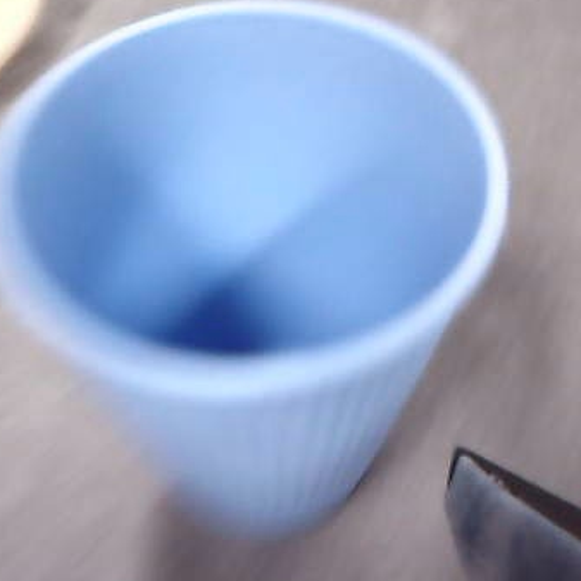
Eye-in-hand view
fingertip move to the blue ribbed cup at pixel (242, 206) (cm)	right 1.4, up 3.3 and forward 5.6
